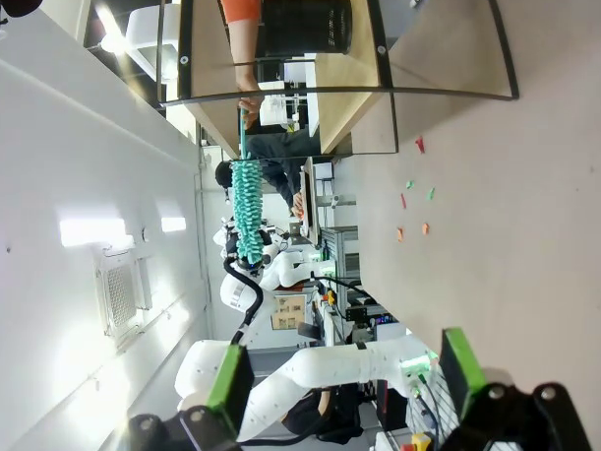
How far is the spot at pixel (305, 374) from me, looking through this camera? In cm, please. 83.4
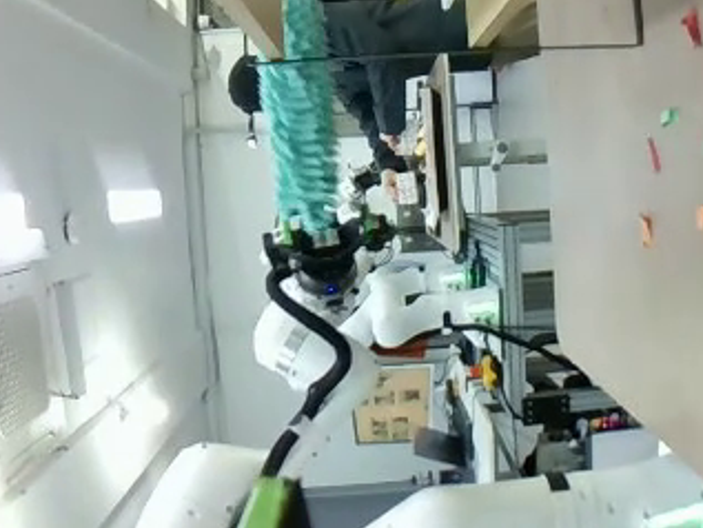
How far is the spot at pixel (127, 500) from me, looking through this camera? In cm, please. 401.5
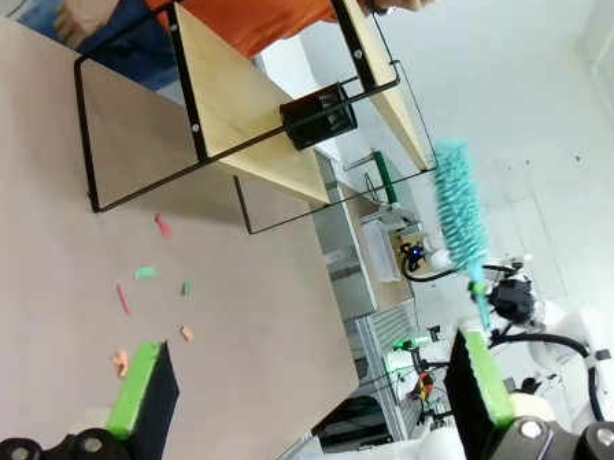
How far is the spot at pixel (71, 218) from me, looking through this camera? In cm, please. 48.8
